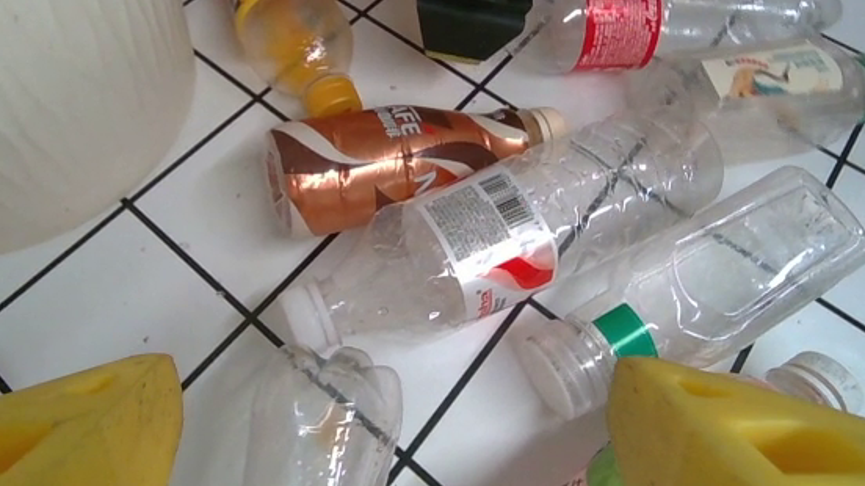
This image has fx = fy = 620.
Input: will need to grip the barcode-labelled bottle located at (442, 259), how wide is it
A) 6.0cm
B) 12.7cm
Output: A) 6.0cm
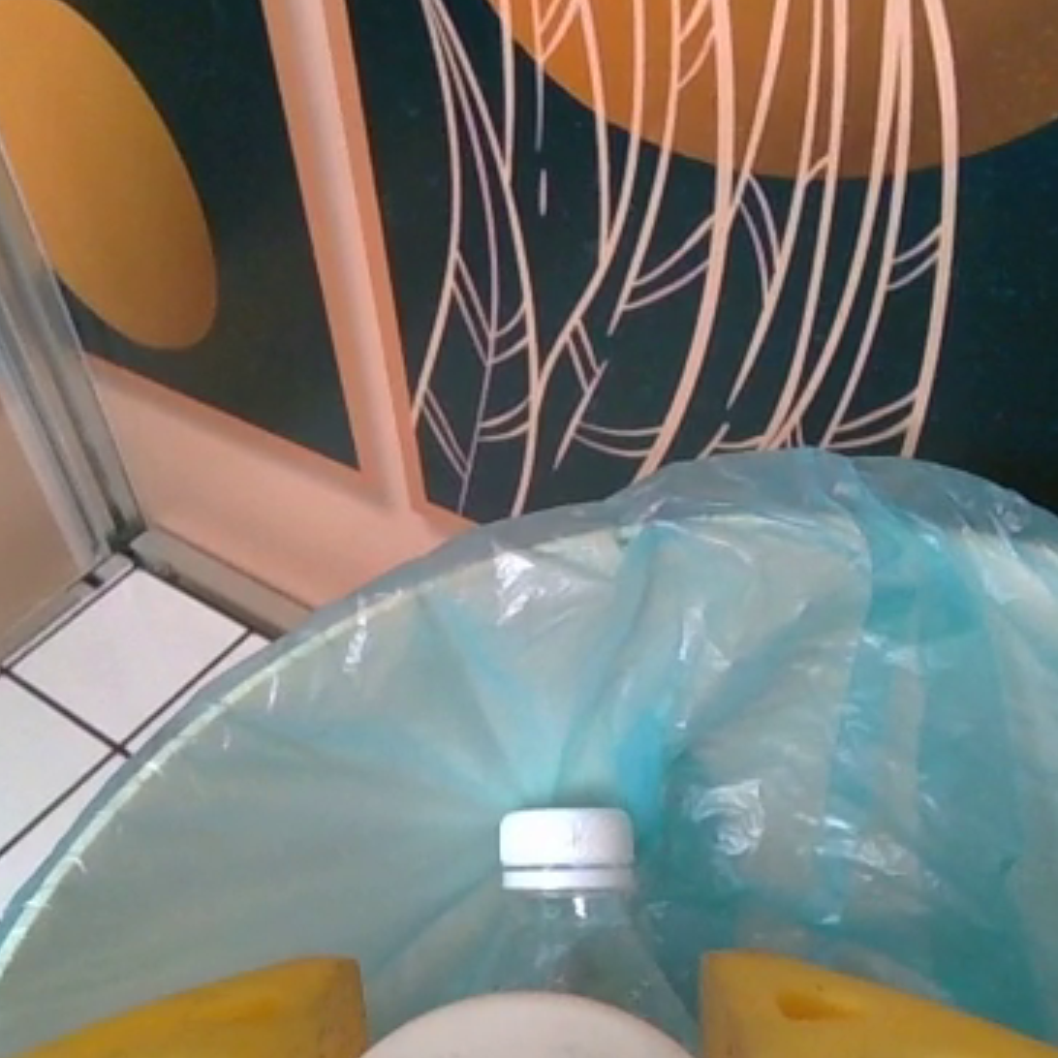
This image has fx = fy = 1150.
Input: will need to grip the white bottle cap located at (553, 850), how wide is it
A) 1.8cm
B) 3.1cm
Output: A) 1.8cm
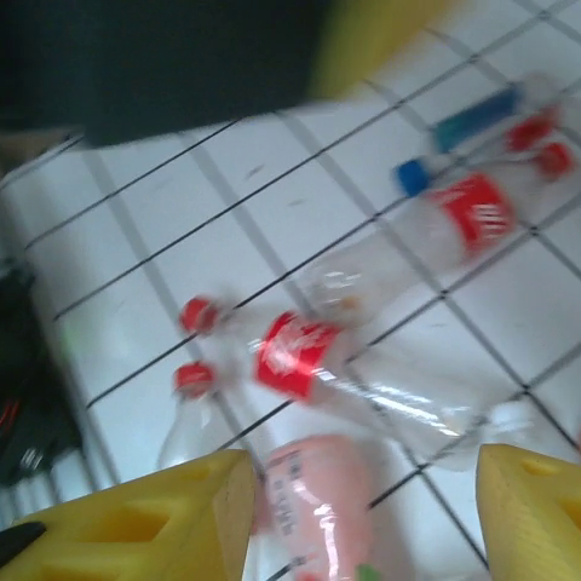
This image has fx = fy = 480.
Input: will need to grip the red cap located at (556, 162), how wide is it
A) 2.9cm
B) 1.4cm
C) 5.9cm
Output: A) 2.9cm
